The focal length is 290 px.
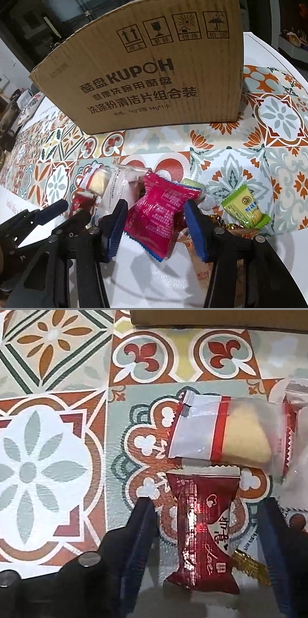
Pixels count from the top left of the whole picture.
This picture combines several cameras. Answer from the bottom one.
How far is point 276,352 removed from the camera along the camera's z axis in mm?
166

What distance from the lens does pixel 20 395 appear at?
16.7 cm

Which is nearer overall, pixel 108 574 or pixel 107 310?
pixel 108 574

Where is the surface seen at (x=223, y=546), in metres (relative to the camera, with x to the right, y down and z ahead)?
(0.027, 0.034, 0.112)

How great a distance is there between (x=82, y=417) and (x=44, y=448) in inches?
1.09

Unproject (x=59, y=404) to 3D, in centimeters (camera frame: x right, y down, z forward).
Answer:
(-5.6, -3.3, 16.1)

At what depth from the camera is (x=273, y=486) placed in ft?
0.45

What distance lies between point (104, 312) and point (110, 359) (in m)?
0.05

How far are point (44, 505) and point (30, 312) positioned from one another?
0.15 m

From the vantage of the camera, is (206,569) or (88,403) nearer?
(206,569)

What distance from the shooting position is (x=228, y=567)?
0.364 ft

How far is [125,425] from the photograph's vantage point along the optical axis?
0.502ft

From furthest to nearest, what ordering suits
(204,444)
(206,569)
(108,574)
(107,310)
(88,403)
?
(107,310) → (88,403) → (204,444) → (206,569) → (108,574)

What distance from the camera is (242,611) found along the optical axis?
0.12 m

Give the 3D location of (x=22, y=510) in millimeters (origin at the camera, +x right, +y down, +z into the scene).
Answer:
(-70, 25, 141)

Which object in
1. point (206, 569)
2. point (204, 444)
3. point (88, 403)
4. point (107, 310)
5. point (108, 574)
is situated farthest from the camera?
point (107, 310)

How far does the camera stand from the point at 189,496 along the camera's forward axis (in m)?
0.12

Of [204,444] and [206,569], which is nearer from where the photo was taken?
[206,569]

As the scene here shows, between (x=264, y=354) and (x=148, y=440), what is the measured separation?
0.09m

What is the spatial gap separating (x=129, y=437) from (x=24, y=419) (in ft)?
0.21

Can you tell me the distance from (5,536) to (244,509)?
123 mm

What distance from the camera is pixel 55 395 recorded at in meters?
0.16

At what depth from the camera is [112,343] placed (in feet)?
0.58
